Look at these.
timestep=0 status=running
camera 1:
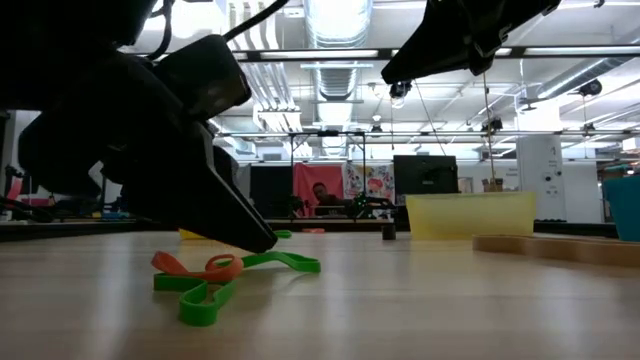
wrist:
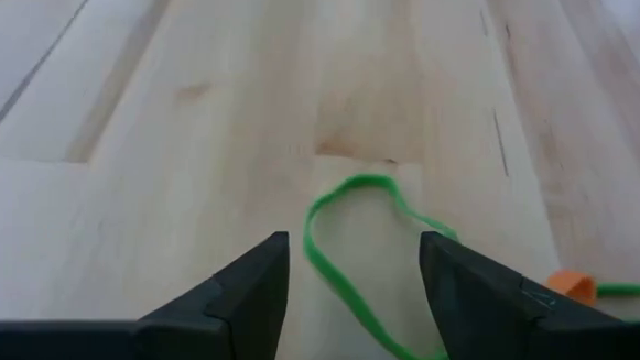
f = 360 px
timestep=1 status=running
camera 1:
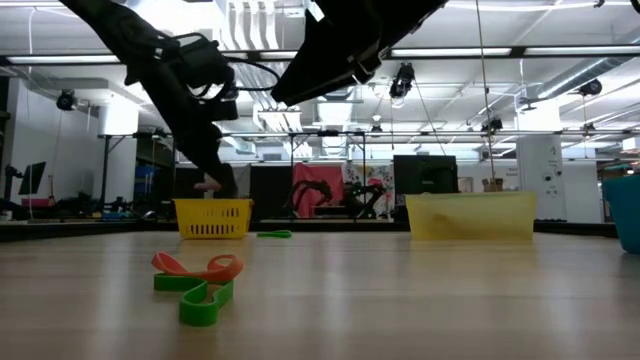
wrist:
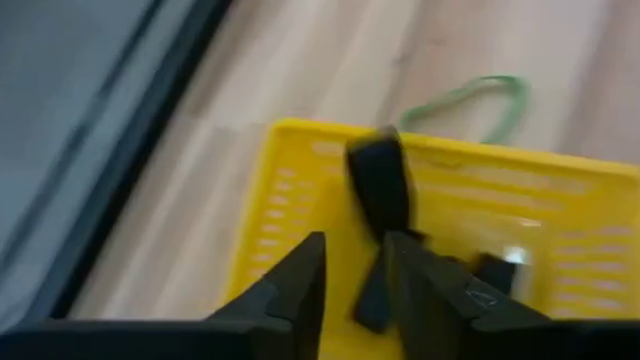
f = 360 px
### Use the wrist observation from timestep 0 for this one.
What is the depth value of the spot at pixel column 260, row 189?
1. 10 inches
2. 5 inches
2. 5 inches

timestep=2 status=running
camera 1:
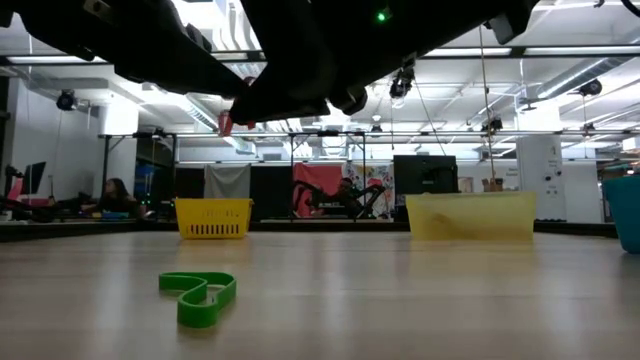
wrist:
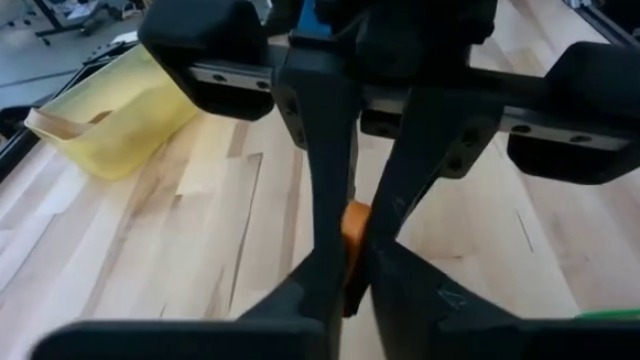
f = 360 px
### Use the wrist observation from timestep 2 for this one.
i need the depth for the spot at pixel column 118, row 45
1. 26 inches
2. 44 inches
1. 26 inches

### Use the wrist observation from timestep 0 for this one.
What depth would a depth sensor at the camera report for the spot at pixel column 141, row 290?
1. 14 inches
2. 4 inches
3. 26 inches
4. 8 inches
2. 4 inches

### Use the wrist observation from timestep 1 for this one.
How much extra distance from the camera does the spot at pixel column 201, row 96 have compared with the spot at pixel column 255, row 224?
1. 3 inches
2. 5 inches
1. 3 inches

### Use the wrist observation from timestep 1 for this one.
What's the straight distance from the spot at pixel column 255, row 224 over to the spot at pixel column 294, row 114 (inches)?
4 inches.

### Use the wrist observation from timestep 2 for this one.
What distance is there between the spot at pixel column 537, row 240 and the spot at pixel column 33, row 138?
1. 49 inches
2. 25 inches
2. 25 inches

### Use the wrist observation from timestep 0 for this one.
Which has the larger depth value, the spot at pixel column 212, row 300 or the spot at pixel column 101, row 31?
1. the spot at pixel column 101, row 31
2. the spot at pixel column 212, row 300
1. the spot at pixel column 101, row 31

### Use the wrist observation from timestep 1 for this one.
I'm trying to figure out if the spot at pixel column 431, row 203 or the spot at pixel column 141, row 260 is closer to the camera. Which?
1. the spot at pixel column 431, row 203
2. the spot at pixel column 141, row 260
1. the spot at pixel column 431, row 203

